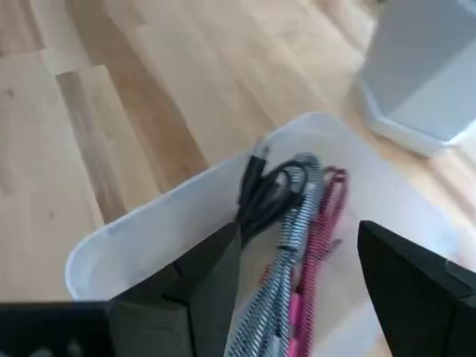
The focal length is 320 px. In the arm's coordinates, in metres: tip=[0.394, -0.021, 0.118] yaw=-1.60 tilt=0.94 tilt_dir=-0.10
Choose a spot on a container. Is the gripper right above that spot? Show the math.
Container: at (138, 244)
Spot straight below the gripper: (274, 297)
Gap right in the image ~ -0.094 m
Gap up in the image ~ 0.041 m
Image right, in the arm's axes = (cos(yaw), sin(yaw)) = (cos(-1.60), sin(-1.60)) = (-0.029, -1.000)
Image up, in the arm's axes = (-sin(yaw), cos(yaw)) = (1.000, -0.029)
Move = gap right * image right + gap up * image up = -0.094 * (-0.029, -1.000) + 0.041 * (1.000, -0.029) = (0.044, 0.093) m
New position = tip + move = (0.394, -0.021) + (0.044, 0.093) = (0.438, 0.072) m
Distance to move = sqrt(0.044**2 + 0.093**2) = 0.103 m
Lined up (within 0.02 m)? 0.103 >= 0.02, so no
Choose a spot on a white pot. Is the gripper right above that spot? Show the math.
White pot: at (457, 53)
Spot straight below the gripper: (274, 297)
Gap right in the image ~ 0.114 m
Gap up in the image ~ 0.144 m
Image right, in the arm's axes = (cos(yaw), sin(yaw)) = (cos(-1.60), sin(-1.60)) = (-0.029, -1.000)
Image up, in the arm's axes = (-sin(yaw), cos(yaw)) = (1.000, -0.029)
Move = gap right * image right + gap up * image up = 0.114 * (-0.029, -1.000) + 0.144 * (1.000, -0.029) = (0.141, -0.118) m
New position = tip + move = (0.394, -0.021) + (0.141, -0.118) = (0.535, -0.139) m
Distance to move = sqrt(0.141**2 + (-0.118)**2) = 0.184 m
Lined up (within 0.02 m)? 0.184 >= 0.02, so no
